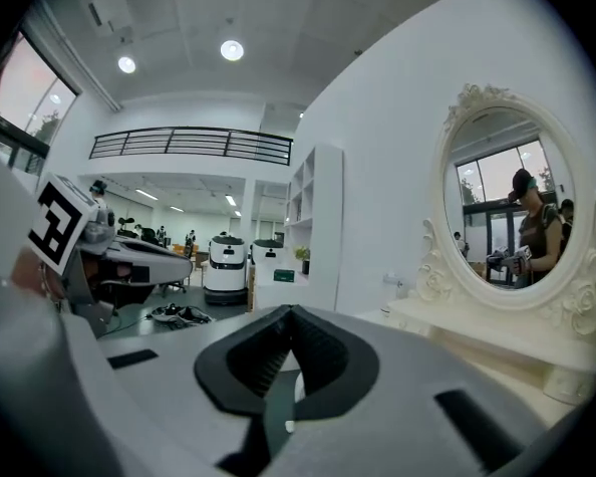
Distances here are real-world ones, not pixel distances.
Operator: What's the straight distance from the spot at x=311, y=113 over to the spot at x=258, y=212?
Robot: 12.4 feet
Operator: How much more depth does the spot at x=169, y=287 have than the spot at x=423, y=297?
Robot: 5.8 feet
Operator: Does the spot at x=255, y=109 appear closer to the camera than the spot at x=258, y=212 in this picture? True or false?
Robot: True
Operator: Quick one: the spot at x=266, y=134 or the spot at x=311, y=113, which is farther out from the camera?
Robot: The spot at x=266, y=134
